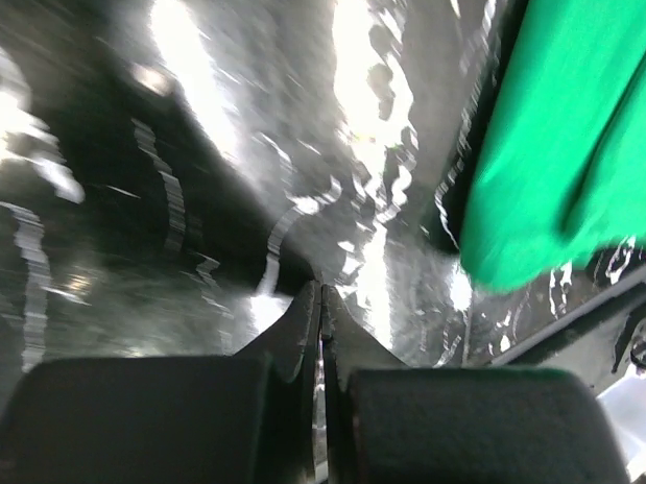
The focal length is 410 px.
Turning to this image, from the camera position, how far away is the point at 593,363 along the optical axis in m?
0.336

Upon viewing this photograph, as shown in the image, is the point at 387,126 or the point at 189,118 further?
the point at 387,126

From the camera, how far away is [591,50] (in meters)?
0.156

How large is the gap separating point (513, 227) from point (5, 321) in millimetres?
183

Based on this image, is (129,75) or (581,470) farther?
(129,75)

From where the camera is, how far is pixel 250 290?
0.459 ft

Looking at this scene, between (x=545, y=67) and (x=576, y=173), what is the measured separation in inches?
2.74

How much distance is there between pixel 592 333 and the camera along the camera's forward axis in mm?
303

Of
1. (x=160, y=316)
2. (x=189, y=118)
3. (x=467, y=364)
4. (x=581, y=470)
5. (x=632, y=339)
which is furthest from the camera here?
(x=632, y=339)

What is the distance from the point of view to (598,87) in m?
0.171

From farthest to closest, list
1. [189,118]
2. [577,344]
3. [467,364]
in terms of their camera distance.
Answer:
[577,344]
[467,364]
[189,118]

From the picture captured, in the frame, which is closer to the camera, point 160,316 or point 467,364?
point 160,316

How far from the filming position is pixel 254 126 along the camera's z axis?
11.4cm

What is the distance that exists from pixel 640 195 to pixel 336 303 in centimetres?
22.0

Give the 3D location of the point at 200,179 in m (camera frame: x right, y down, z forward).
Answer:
(-0.034, -0.017, 0.114)

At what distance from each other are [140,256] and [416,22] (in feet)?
0.352

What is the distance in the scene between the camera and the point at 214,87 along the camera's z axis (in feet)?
0.344

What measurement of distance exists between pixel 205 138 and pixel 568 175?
165mm

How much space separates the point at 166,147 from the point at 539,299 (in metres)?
0.226

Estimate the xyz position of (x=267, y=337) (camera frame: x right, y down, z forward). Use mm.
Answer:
(-13, 22, 96)

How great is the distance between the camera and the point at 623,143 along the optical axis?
0.200m

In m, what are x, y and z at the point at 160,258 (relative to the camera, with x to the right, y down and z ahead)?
(-0.048, 0.005, 0.119)

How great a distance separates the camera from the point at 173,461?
3.0 centimetres
